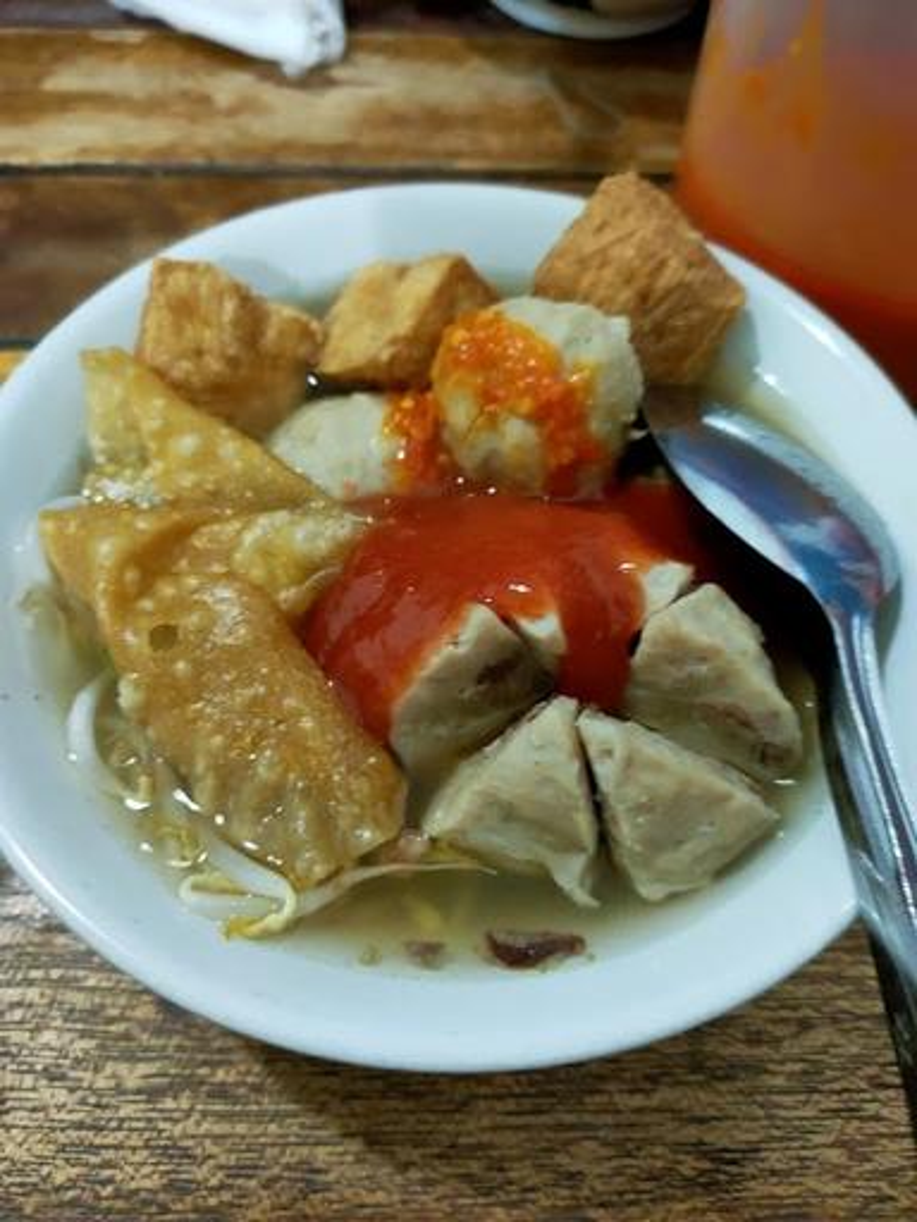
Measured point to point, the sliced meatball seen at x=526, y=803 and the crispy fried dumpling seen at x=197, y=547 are 8.0 cm apart.
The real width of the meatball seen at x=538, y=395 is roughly 3.8 cm.
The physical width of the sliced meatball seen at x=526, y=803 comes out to 3.0 cm.
